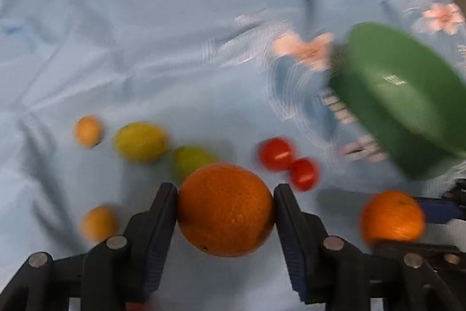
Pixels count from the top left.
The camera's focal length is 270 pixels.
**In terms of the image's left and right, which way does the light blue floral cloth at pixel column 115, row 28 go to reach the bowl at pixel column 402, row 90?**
right

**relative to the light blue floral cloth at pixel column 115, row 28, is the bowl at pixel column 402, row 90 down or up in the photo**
down

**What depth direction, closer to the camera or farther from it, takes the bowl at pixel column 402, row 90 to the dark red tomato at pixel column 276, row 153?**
closer

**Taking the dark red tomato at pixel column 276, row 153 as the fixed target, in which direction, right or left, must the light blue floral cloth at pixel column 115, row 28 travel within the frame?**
right

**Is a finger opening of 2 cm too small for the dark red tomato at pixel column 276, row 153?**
yes

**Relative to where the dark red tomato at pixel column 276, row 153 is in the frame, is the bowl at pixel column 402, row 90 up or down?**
up

